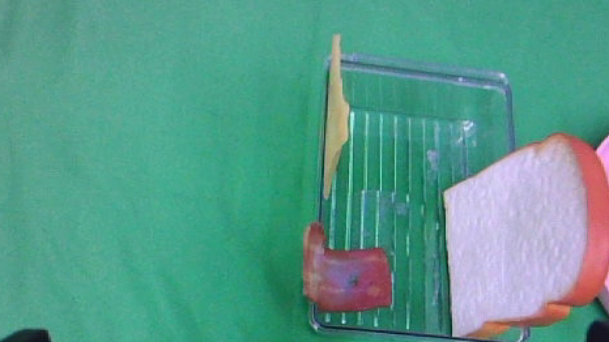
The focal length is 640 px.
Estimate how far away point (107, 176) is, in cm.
43.5
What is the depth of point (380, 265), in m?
0.425
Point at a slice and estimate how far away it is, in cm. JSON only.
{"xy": [532, 219], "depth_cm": 36.4}
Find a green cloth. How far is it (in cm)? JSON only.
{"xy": [114, 76], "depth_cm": 46.2}
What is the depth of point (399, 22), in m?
0.518
